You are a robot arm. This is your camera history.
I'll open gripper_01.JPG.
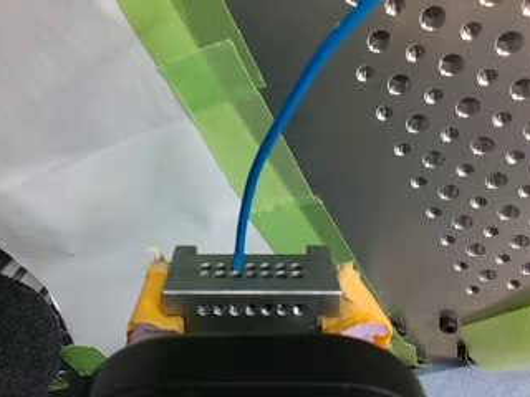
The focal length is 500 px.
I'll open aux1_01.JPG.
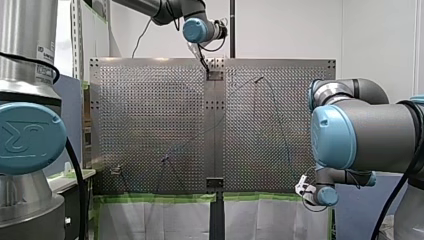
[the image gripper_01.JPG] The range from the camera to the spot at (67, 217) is 334 mm.
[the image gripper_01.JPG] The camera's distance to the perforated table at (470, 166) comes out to 223 mm.
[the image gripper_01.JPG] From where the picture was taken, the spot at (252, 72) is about 215 mm away.
